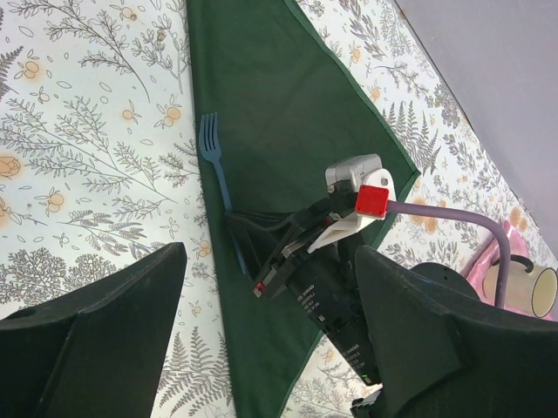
Please determine whether the surface at [226, 277] is closer to the camera than the surface at [330, 309]. Answer yes or no.
=> no
Estimate the distance from the camera to the surface at [301, 371]. (in millimeters)
=> 448 mm
Say the depth of the surface at [165, 225]. (in millimeters)
=> 343 mm
